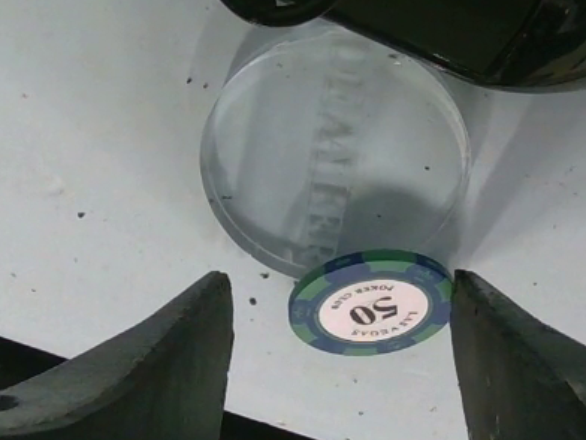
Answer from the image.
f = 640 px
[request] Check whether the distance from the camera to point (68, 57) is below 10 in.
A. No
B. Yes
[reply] B
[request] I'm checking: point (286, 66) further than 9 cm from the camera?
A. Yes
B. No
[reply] A
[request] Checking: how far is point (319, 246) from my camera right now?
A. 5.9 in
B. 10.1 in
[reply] A
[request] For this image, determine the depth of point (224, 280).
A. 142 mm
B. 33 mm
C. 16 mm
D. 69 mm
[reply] A
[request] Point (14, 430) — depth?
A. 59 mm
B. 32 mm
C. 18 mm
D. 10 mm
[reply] A
